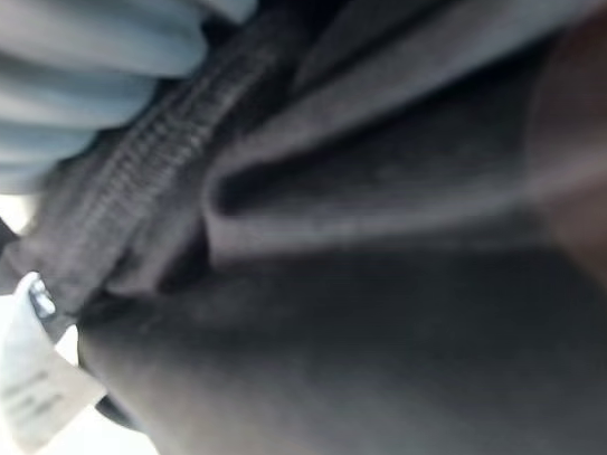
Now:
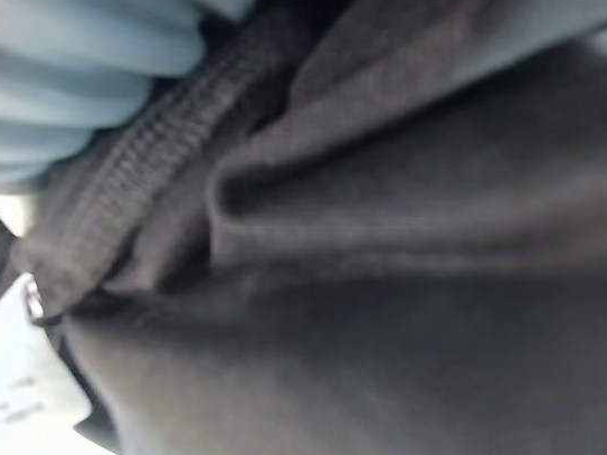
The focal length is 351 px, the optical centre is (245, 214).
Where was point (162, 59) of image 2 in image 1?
moved
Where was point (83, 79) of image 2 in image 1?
moved
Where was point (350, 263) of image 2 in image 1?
moved
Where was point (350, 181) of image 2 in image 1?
moved
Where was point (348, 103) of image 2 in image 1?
moved
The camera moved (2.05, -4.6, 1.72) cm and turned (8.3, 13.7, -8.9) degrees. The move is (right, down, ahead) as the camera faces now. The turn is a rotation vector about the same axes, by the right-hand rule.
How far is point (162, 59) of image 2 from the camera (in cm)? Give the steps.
Match in image 1: it moved, so can't triangulate
Depth: about 6.7 cm
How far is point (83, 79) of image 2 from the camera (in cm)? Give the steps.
Match in image 1: it moved, so can't triangulate
Depth: about 6.6 cm
